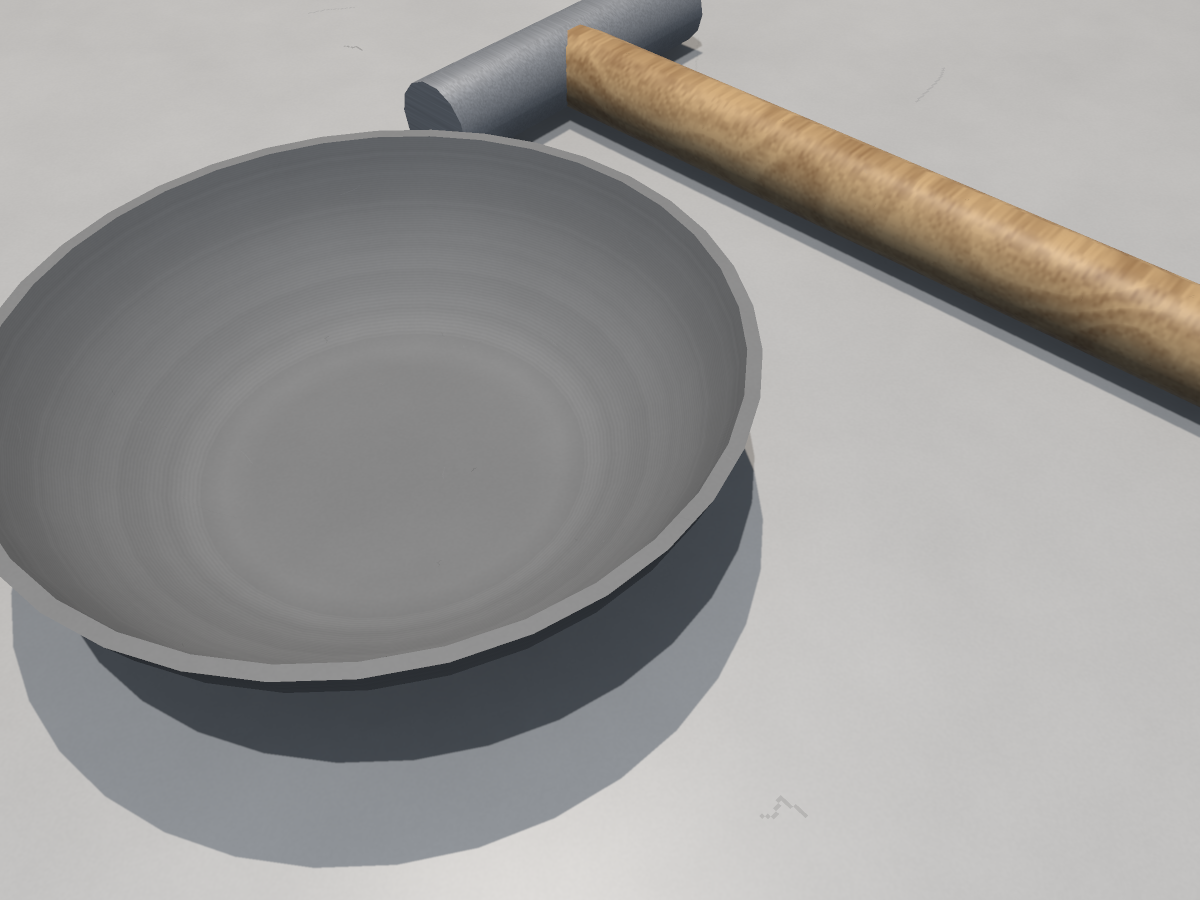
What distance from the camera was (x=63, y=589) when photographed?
180 mm

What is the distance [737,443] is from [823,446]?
0.199ft

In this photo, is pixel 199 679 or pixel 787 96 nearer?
pixel 199 679

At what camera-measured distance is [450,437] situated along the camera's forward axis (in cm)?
24.1

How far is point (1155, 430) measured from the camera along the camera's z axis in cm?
24.8

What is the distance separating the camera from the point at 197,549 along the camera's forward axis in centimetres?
21.6

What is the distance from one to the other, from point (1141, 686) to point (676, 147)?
191 millimetres

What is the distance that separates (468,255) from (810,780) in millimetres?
150

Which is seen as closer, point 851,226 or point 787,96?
point 851,226

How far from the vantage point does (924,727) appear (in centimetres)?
19.6

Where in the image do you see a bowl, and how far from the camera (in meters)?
(366, 408), 0.247 meters

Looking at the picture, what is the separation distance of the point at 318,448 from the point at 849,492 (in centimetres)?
11.9

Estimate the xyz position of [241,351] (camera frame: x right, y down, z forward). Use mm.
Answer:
(-85, -23, 253)

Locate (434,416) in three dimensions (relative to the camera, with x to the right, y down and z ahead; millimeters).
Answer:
(-38, -8, 245)

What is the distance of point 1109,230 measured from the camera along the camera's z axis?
0.301 m

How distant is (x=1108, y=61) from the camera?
0.368 meters

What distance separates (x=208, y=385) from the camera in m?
0.246

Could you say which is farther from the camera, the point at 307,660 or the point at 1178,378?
the point at 1178,378
